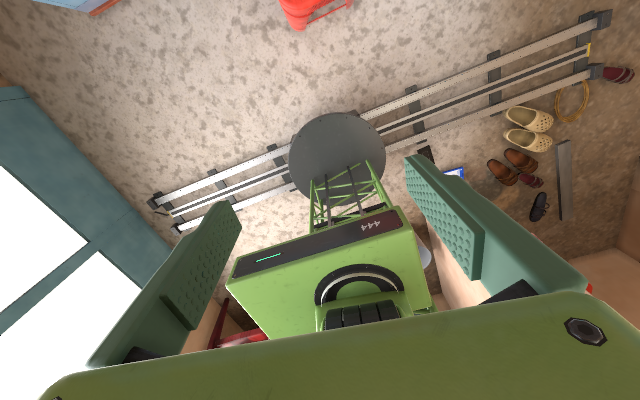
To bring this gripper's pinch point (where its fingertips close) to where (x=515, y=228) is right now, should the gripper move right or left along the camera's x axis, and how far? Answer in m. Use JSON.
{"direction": "right", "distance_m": 0.059}

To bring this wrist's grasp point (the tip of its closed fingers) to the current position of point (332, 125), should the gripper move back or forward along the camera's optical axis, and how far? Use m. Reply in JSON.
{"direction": "forward", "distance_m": 0.976}

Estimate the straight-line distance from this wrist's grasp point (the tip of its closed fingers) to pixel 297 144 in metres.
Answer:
1.056

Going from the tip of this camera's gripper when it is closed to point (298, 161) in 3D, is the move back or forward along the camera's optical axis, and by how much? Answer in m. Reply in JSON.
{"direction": "forward", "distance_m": 1.060}

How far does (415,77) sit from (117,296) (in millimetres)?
2026

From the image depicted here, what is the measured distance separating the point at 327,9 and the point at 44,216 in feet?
5.521

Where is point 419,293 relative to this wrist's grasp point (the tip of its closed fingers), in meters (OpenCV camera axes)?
(0.193, 0.182, 0.320)

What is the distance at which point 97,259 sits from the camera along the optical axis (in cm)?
134.2

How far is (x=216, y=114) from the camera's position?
1.338 meters

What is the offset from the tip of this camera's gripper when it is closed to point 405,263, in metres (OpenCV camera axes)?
(0.152, 0.115, 0.281)

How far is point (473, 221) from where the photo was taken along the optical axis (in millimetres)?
79

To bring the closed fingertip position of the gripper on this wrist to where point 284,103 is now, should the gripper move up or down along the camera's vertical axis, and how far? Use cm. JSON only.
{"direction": "up", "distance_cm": 52.0}

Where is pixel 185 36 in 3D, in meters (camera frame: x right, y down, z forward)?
(-0.643, -0.781, 1.160)

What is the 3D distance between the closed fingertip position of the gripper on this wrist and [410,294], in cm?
41.0

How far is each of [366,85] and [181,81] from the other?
96.1 cm

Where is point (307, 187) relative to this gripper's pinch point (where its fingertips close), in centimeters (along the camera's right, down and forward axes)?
(-6.4, -6.3, 113.3)

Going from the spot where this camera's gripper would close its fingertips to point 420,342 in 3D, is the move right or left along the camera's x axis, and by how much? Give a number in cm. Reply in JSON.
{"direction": "right", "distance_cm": 1.8}

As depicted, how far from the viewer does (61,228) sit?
4.055 ft

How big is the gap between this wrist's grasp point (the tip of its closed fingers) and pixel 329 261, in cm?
29.8

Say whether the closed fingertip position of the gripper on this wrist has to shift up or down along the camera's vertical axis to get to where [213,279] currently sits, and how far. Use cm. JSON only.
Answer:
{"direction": "down", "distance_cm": 4.0}
